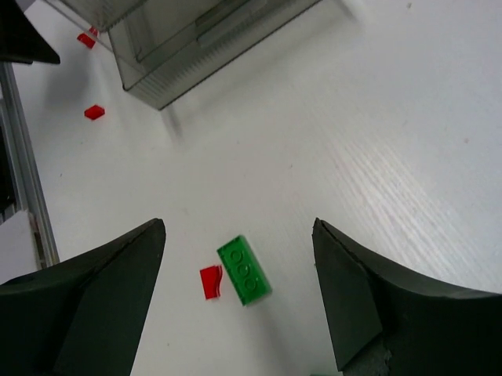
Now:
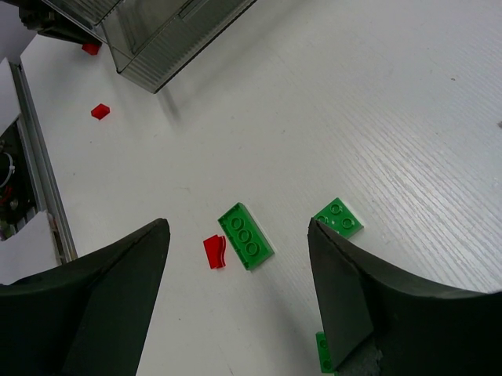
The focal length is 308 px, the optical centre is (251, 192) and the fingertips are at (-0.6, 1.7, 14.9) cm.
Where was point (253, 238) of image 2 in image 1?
[252, 273]
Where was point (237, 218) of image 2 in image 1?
[236, 250]
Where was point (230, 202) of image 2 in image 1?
[230, 232]
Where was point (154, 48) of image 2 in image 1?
[166, 69]
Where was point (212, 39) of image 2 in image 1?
[226, 63]
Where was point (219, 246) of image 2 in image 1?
[216, 276]
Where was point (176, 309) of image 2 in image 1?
[165, 334]
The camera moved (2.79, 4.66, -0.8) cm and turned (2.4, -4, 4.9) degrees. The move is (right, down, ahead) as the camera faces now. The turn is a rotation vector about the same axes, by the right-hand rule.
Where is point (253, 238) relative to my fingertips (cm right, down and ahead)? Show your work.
Same point in image 1: (252, 273)
Lens distortion: small
Corrected for the turn = (252, 273) rotated by (-2.4, 4, -4.9) degrees = (281, 286)
Parallax in y = 286 - 238 = 48 px
Pixels from centre = 286 - 192 = 94 px
Depth = (focal length · move down - pixels from centre · move ahead) / parallax = (308 · 4.66 - 94 · (-0.8)) / 48 = (1435.28 - (-75.2)) / 48 = 1510.48 / 48 = 31.5 cm
Right of the camera = (x - centre x) · depth / focal length = (253 - 251) · 31.5 / 308 = 0.2 cm
Down from the camera = (y - centre y) · depth / focal length = (238 - 192) · 31.5 / 308 = 4.7 cm
From the fingertips = (right, down, depth) - fingertips = (0.2, 4.7, 31.5) - (-0.6, 1.7, 14.9) = (0.8, 3.0, 16.6) cm
Between the fingers? no
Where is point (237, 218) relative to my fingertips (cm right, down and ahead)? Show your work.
Same point in image 1: (236, 250)
Lens distortion: small
Corrected for the turn = (236, 250) rotated by (-2.4, 4, -4.9) degrees = (263, 264)
Parallax in y = 264 - 218 = 46 px
Pixels from centre = 264 - 192 = 72 px
Depth = (focal length · move down - pixels from centre · move ahead) / parallax = (308 · 4.66 - 72 · (-0.8)) / 46 = (1435.28 - (-57.6)) / 46 = 1492.88 / 46 = 32.5 cm
Right of the camera = (x - centre x) · depth / focal length = (237 - 251) · 32.5 / 308 = -1.5 cm
Down from the camera = (y - centre y) · depth / focal length = (218 - 192) · 32.5 / 308 = 2.7 cm
From the fingertips = (right, down, depth) - fingertips = (-1.5, 2.7, 32.5) - (-0.6, 1.7, 14.9) = (-0.9, 1.0, 17.6) cm
Between the fingers? no
